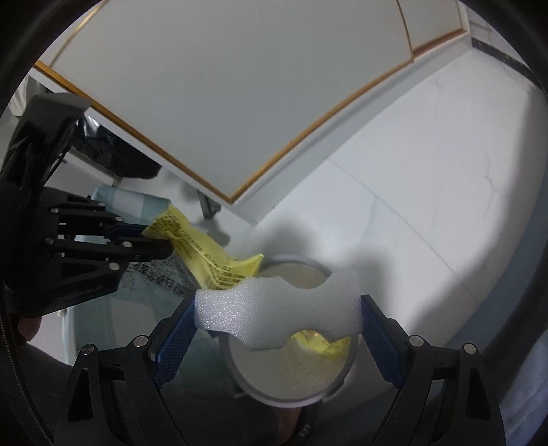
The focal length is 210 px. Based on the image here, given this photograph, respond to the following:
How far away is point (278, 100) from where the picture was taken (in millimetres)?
400

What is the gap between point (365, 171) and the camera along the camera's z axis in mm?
523

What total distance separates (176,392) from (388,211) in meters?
0.54

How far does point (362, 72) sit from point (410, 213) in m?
0.41

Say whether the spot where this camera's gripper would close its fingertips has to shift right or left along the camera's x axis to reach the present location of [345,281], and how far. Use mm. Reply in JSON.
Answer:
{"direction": "right", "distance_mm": 36}

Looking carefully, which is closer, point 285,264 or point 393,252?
point 285,264

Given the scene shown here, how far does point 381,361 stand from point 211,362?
0.943 feet

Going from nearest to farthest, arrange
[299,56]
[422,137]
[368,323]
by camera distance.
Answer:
[368,323]
[299,56]
[422,137]

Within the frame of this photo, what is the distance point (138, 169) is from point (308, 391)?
2.102 feet

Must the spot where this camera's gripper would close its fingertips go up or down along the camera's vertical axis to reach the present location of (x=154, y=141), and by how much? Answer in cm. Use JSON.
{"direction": "up", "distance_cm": 22.3}

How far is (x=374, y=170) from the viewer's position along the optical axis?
51.1 cm

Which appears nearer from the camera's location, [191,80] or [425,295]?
[191,80]

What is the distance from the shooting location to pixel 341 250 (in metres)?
0.49

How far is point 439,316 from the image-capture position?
0.32m

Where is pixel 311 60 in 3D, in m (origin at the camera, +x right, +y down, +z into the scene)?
(0.071, -0.400, 0.348)

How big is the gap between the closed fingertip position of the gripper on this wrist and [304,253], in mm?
409

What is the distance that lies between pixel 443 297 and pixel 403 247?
148 millimetres

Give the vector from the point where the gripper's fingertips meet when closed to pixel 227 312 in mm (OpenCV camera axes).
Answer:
(-29, 3, -25)

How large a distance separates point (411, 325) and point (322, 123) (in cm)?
53.6

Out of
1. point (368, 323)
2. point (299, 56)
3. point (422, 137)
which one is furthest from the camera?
point (422, 137)

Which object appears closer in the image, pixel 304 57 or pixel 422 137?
pixel 304 57

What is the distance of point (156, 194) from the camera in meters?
1.13

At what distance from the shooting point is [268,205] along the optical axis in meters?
0.62

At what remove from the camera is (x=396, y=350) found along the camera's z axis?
6.3 cm

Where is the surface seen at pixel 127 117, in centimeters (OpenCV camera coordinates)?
(-27.5, -21.8, 26.1)

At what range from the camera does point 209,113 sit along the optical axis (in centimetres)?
35.0

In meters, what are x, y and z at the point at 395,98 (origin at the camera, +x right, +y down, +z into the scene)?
(0.404, -0.486, 0.535)
